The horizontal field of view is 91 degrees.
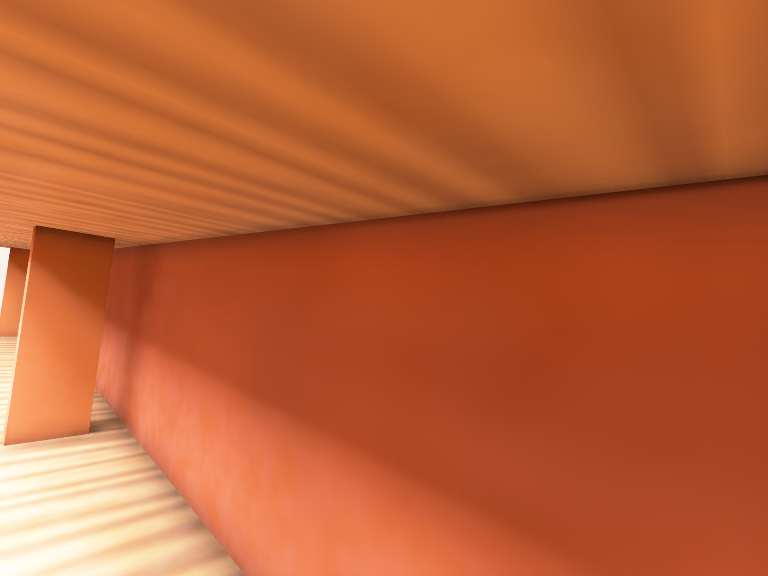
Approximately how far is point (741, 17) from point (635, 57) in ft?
0.064

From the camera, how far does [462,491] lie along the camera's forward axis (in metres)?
0.231

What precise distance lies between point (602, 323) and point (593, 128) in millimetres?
100

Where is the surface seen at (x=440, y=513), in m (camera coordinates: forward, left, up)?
(0.240, -0.036, -0.145)

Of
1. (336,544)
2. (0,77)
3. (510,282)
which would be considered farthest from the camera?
(336,544)

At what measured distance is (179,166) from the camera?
8.86 inches

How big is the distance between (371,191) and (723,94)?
165 mm

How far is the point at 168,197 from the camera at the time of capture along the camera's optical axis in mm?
312

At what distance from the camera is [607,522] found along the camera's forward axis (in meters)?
0.178

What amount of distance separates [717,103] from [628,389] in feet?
0.408

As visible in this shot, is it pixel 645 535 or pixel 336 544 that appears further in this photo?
pixel 336 544

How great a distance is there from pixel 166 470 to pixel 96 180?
474 mm

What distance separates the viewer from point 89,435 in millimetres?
684

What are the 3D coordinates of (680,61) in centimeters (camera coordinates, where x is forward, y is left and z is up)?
(9.5, -7.5, 5.7)

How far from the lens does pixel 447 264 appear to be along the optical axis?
0.841 feet

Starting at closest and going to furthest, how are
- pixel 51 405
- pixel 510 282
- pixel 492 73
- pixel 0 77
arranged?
1. pixel 492 73
2. pixel 0 77
3. pixel 510 282
4. pixel 51 405

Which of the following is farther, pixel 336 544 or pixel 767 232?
pixel 336 544

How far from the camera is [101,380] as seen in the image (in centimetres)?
92.3

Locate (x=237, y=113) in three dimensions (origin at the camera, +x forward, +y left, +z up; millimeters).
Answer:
(149, 58, 69)

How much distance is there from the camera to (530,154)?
0.518 feet

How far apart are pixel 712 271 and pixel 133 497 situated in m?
0.659

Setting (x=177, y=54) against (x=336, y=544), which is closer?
(x=177, y=54)

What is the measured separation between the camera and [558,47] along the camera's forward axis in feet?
0.310
